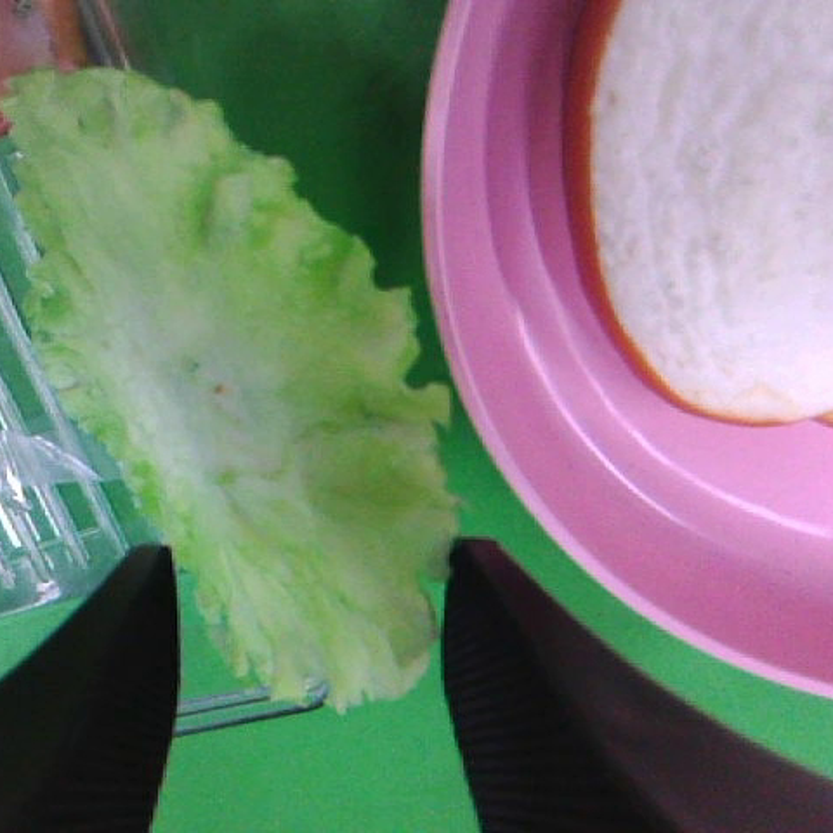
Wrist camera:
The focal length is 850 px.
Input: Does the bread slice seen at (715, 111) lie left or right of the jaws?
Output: right
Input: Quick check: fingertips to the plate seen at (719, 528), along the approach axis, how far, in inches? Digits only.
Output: 2.1
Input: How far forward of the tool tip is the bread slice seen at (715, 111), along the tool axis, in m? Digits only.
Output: 0.043
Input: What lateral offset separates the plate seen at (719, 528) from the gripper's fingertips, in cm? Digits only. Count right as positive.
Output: 8.6
